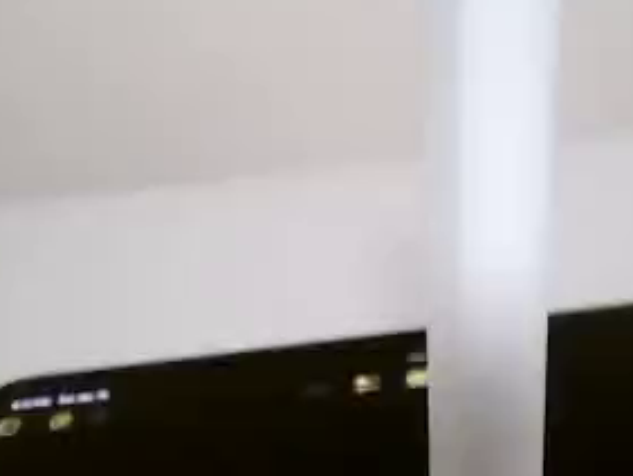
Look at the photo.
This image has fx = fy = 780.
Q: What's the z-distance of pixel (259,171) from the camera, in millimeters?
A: 304 millimeters
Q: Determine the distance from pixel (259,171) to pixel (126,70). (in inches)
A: 2.3 inches
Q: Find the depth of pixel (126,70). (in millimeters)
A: 295 millimeters
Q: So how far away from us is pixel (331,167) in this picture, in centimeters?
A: 30.0 centimeters
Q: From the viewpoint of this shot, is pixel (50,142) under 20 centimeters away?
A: no
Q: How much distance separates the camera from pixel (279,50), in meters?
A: 0.286 meters
